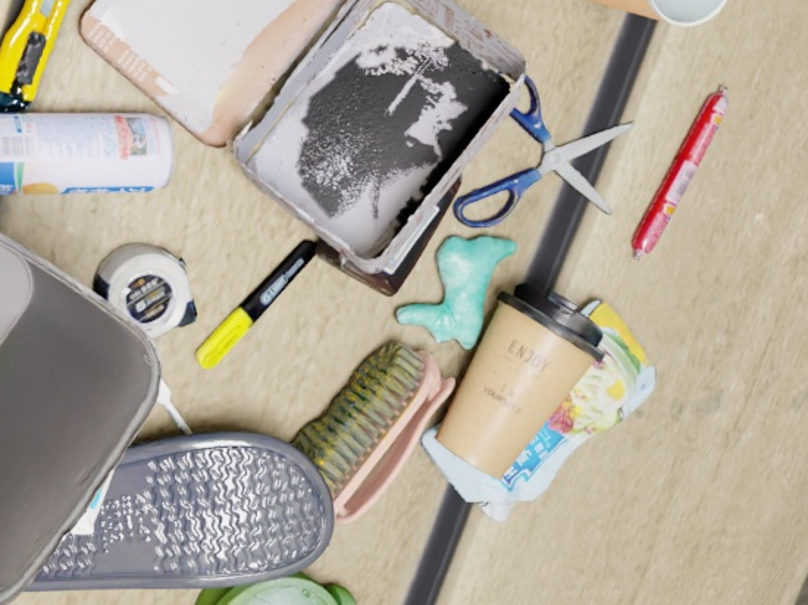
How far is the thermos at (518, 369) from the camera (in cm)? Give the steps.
Edge pixels: (570, 301), (448, 451)
Physical size across the view ≈ 14.8 cm
Size in the image = √((570 − 448)² + (451 − 301)²) = 193 px
Focal length ≈ 1350 px
Distance from the camera = focal length × physical size ÷ size in the image = 1350 × 14.8 ÷ 193 = 103.5 cm
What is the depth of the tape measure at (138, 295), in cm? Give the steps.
Edge pixels: (110, 251), (193, 322)
Physical size across the view ≈ 7.6 cm
Size in the image = √((193 − 110)² + (322 − 251)²) = 109 px
Distance from the camera = focal length × physical size ÷ size in the image = 1350 × 7.6 ÷ 109 = 94.1 cm
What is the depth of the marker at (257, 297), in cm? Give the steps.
Edge pixels: (314, 240), (199, 365)
Physical size across the view ≈ 12.4 cm
Size in the image = √((314 − 199)² + (365 − 240)²) = 170 px
Distance from the camera = focal length × physical size ÷ size in the image = 1350 × 12.4 ÷ 170 = 98.5 cm
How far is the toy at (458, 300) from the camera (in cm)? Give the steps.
Edge pixels: (482, 235), (437, 342)
Physical size across the view ≈ 9.0 cm
Size in the image = √((482 − 437)² + (342 − 235)²) = 116 px
Distance from the camera = focal length × physical size ÷ size in the image = 1350 × 9.0 ÷ 116 = 104.7 cm
